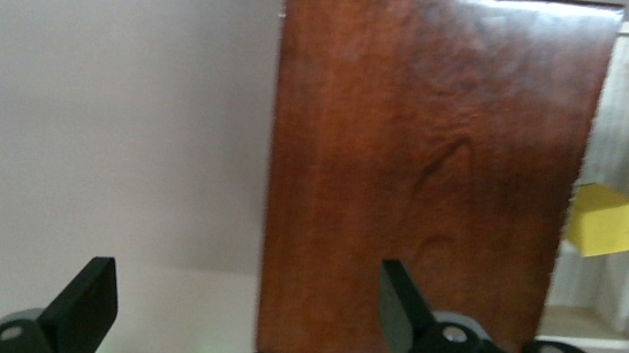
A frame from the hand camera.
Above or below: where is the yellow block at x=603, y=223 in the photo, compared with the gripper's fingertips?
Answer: Above.
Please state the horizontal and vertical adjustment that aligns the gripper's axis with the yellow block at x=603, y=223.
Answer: Right 12.5 in / down 2.5 in.
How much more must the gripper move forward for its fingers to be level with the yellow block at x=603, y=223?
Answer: 9.7 in.
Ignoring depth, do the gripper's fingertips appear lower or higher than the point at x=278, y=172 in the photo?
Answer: Lower.
